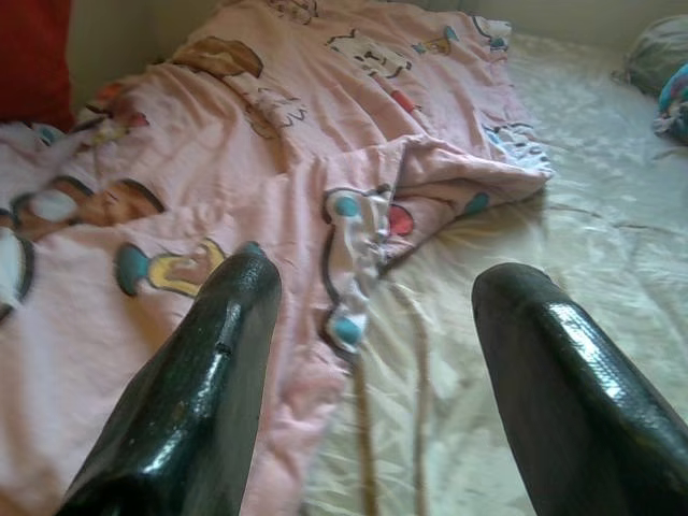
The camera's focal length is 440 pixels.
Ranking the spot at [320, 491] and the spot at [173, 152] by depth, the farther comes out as the spot at [173, 152].
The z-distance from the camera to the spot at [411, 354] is 17 inches.
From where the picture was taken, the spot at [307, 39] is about 35 inches away.
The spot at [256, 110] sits 26 inches from the camera.
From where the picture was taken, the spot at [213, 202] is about 19 inches away.
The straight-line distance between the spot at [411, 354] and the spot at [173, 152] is 15 inches.
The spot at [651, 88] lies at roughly 41 inches from the camera.
